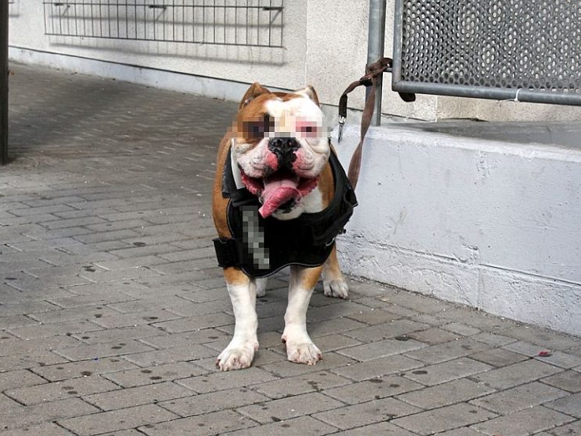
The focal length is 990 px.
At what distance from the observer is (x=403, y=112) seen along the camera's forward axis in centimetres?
975

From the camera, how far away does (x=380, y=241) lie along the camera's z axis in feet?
18.9

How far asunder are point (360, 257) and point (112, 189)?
300 centimetres

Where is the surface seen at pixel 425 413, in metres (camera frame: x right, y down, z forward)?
(0.54, 0.78, 3.95)

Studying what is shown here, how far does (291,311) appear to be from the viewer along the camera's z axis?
4598mm

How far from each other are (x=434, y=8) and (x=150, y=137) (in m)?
5.86

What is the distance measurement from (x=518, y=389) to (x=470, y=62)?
80.9 inches

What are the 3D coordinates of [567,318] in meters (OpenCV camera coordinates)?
(1.39, 0.50, 4.94)

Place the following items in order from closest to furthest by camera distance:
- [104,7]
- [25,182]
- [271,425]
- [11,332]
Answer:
[271,425], [11,332], [25,182], [104,7]

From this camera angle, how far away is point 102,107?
1330 centimetres

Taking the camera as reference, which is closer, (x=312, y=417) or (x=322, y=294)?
(x=312, y=417)

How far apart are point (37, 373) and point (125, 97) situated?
10254 millimetres

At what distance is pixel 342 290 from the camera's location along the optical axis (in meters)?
5.54

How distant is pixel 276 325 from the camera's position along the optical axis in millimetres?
5082

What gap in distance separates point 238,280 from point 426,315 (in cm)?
130

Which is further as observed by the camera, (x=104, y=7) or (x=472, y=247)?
(x=104, y=7)

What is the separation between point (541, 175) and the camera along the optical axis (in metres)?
4.96

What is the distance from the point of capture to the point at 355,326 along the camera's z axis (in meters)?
5.08

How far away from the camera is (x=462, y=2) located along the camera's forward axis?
551 cm

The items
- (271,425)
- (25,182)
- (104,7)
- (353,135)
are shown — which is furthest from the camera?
(104,7)

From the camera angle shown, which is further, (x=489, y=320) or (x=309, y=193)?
(x=489, y=320)

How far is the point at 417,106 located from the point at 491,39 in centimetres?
407

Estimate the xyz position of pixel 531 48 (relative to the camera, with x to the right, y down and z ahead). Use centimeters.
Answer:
(129, -90, 526)
